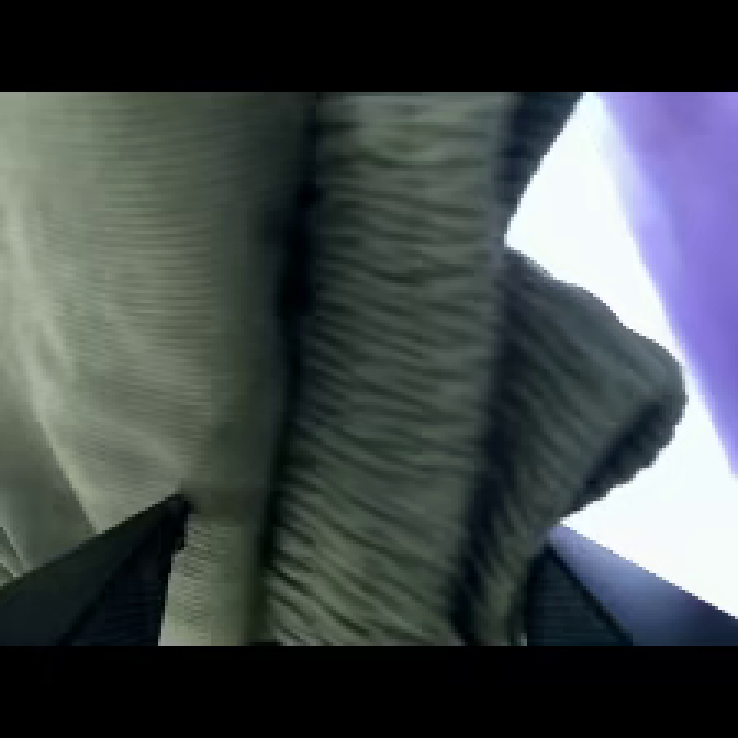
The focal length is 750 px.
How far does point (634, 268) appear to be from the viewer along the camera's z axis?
164 mm

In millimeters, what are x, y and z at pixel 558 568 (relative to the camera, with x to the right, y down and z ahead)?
(42, 29, 135)

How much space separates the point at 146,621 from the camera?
0.144 metres

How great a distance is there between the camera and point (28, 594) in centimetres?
11.5

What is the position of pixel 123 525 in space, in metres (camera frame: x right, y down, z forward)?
(-0.038, 0.022, 0.145)

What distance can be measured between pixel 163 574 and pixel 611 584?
8.4 cm

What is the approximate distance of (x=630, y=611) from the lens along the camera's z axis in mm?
115

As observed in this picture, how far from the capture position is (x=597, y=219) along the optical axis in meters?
0.167

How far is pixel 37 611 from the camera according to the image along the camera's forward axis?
110 mm

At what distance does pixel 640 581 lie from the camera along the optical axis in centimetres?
12.7

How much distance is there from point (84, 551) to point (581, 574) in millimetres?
86

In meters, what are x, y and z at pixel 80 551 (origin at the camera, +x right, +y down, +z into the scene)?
(-0.042, 0.025, 0.132)

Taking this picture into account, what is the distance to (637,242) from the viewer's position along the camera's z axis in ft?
0.530

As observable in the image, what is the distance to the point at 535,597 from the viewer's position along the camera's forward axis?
0.145 metres
